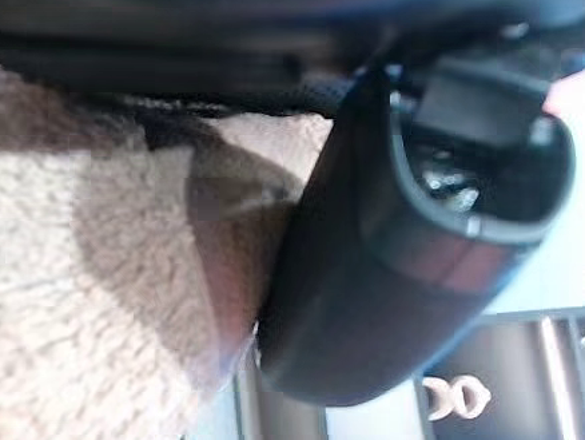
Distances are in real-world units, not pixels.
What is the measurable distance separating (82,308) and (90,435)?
0.86 inches

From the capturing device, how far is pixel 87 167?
2.52 inches

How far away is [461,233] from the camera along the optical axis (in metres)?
0.05

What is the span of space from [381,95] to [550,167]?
2.5 centimetres

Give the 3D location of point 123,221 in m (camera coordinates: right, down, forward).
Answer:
(-0.028, 0.000, 0.064)

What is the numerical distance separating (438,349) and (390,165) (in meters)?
0.03

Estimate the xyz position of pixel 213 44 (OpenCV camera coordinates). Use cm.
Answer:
(-1.1, -2.5, 5.6)

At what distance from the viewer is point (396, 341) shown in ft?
0.22

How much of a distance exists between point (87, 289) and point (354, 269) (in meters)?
0.04

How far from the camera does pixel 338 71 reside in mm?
63

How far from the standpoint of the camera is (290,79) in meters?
0.06

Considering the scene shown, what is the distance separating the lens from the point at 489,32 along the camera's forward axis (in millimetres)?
56

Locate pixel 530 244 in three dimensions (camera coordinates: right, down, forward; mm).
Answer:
(30, 3, 55)

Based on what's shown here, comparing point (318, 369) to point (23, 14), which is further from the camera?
point (318, 369)

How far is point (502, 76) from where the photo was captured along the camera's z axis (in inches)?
2.19

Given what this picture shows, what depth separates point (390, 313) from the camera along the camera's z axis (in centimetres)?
6.2

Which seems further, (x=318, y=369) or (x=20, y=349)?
(x=318, y=369)

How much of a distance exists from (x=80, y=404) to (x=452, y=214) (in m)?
0.06

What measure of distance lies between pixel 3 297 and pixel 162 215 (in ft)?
0.08

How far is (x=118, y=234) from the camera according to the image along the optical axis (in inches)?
2.51
